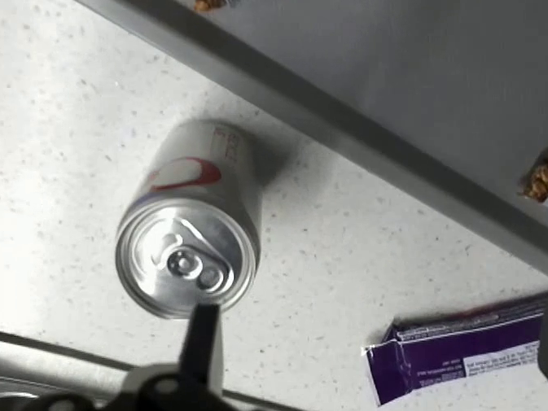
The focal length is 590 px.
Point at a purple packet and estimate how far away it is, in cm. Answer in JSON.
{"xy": [462, 346], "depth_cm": 35.1}
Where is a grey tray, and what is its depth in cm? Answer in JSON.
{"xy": [429, 67], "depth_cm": 29.0}
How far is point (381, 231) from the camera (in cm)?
33.6
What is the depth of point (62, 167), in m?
0.316
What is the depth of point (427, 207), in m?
0.329
